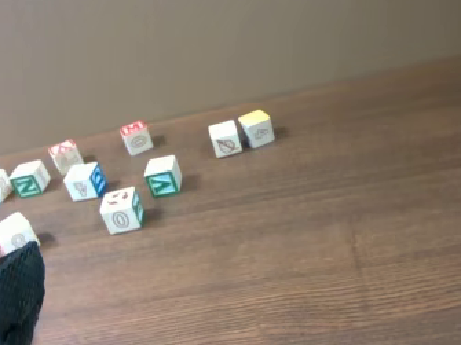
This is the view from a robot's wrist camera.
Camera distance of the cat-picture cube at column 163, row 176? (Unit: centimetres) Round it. 46 centimetres.
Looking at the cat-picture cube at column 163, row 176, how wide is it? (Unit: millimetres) 35 millimetres.
